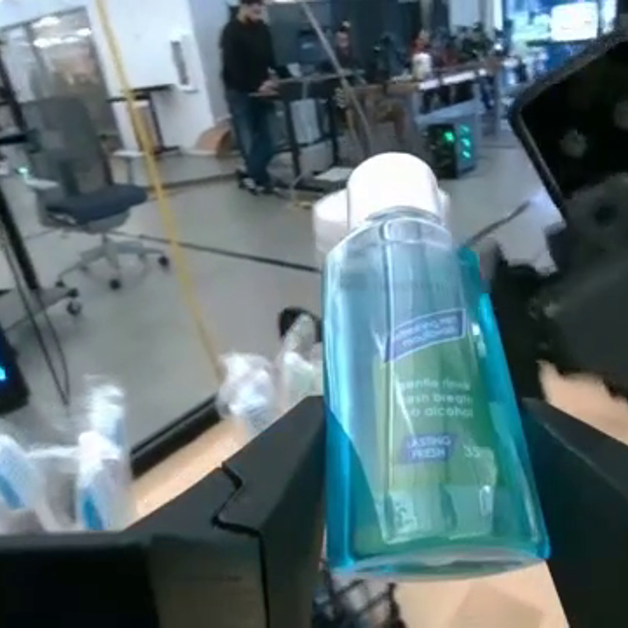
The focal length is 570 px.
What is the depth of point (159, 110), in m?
5.615
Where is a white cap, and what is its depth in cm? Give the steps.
Position in the image: (393, 184)
Endpoints: (348, 193), (436, 182)
Size in pixels = sqrt((436 - 348)^2 + (193 - 182)^2) = 89 px
Physical size ≈ 2.1 cm
Depth = focal length * physical size / size in pixels = 570 * 2.1 / 89 = 13.4 cm
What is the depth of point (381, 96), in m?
4.566
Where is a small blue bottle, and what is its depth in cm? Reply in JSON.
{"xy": [431, 503], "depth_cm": 8.2}
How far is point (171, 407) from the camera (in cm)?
215.4
